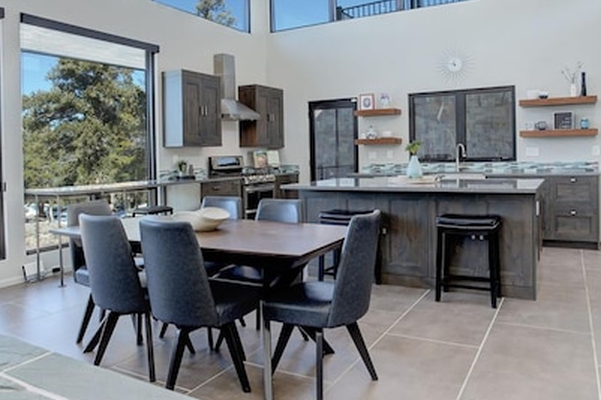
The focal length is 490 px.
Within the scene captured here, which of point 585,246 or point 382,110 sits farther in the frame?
point 382,110

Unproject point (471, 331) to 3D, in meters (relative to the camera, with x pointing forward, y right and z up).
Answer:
(3.48, 1.19, -0.91)

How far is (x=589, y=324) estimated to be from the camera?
3538 millimetres

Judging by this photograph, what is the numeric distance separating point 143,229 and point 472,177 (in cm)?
395

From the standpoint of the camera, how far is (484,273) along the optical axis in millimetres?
4342

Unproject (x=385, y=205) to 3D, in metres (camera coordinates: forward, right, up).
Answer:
(4.67, 0.81, -0.05)

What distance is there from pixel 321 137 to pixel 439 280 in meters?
4.63

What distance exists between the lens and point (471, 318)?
148 inches

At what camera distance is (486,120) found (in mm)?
7042

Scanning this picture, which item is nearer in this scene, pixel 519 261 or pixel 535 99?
pixel 519 261

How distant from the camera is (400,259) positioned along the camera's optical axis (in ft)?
15.2

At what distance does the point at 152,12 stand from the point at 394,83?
3721 millimetres

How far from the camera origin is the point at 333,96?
8152 mm

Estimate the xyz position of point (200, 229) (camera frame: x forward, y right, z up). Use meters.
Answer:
(3.31, -0.66, -0.19)

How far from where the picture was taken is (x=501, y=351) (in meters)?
3.13

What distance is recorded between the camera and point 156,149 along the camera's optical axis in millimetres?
6625

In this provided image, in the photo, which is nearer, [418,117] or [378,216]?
[378,216]

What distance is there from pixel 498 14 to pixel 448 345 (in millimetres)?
5418

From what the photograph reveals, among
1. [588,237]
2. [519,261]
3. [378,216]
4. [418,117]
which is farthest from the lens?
[418,117]

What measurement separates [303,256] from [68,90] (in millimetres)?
4291

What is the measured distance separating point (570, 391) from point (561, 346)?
0.62m

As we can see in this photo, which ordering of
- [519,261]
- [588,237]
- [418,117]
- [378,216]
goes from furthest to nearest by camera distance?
[418,117] > [588,237] > [519,261] > [378,216]

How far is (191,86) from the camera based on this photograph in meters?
6.70
